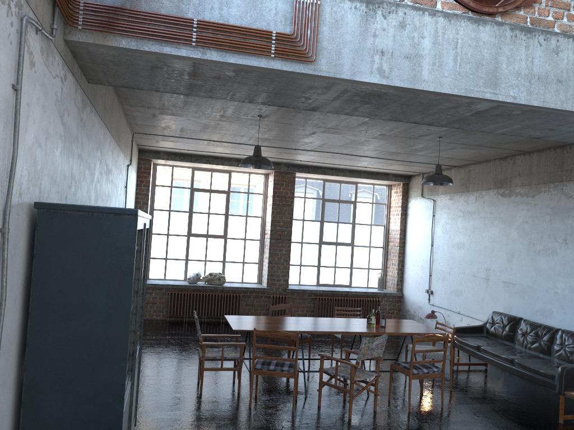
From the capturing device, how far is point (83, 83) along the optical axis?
165 inches

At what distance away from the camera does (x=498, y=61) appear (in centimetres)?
415

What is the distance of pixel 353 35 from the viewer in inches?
152

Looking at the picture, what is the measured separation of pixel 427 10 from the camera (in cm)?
400

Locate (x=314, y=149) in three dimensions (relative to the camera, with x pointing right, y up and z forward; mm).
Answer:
(544, 1306, 9939)

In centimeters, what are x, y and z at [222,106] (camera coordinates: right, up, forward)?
(-90, 150, 689)

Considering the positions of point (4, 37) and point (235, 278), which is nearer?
point (4, 37)

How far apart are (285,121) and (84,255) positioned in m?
5.09

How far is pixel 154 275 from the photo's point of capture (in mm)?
12283

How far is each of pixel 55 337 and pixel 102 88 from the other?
3267 millimetres

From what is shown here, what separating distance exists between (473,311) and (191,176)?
285 inches

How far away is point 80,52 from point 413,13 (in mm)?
2574

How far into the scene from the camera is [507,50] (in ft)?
13.7

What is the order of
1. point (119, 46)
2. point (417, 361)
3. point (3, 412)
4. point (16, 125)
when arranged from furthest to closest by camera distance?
point (417, 361)
point (119, 46)
point (3, 412)
point (16, 125)

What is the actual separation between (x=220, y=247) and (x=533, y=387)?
762 cm

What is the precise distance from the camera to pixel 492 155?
30.7 feet

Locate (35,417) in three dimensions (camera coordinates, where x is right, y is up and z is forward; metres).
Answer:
(-1.42, -1.14, 2.80)

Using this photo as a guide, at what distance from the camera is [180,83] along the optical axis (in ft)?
13.9

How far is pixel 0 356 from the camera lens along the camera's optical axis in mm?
2519

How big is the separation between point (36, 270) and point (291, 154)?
27.1 ft

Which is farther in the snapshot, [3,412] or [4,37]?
[3,412]

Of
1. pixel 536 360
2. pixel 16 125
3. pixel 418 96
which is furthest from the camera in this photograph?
pixel 536 360

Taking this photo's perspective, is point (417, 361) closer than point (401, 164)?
Yes
